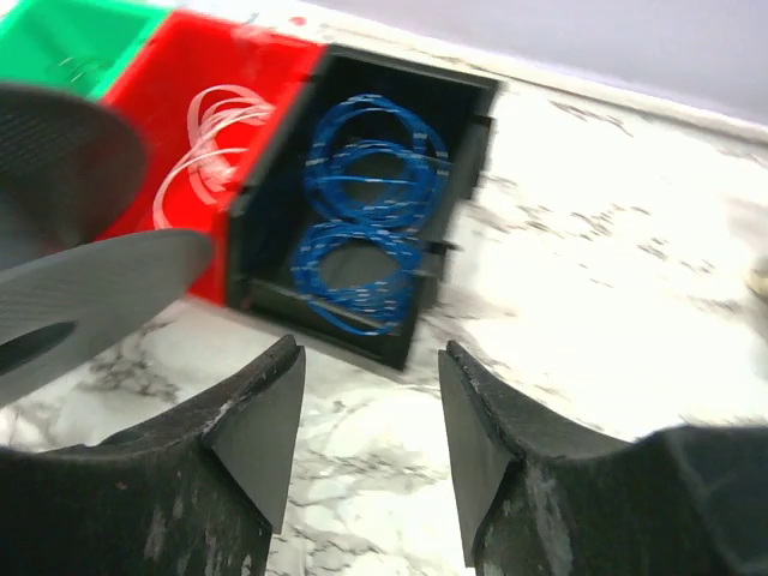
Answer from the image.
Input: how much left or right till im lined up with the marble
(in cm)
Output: right: 14.3 centimeters
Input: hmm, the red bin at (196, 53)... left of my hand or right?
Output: left
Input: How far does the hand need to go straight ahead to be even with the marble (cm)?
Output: ~12.1 centimeters
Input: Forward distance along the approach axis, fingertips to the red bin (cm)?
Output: ~27.5 centimeters
